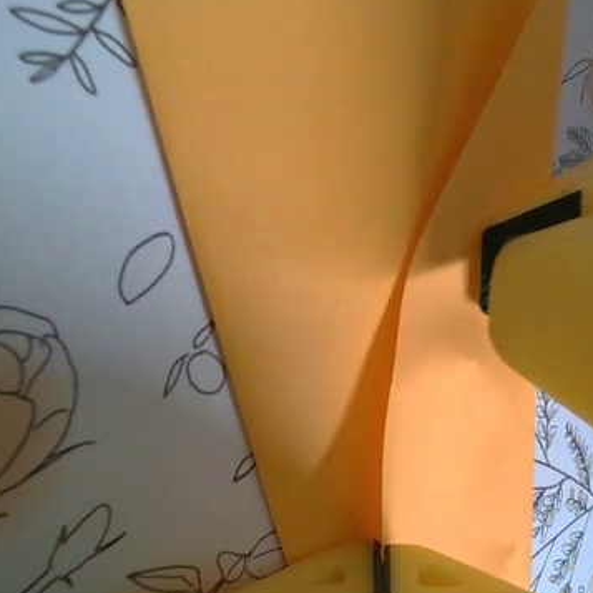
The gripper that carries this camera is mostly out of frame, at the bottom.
how much do i slide the jaws over and up or down so they're lined up on the orange paper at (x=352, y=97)
A) left by 0.4 centimetres, down by 6.4 centimetres B) left by 0.4 centimetres, up by 6.4 centimetres
Answer: B) left by 0.4 centimetres, up by 6.4 centimetres
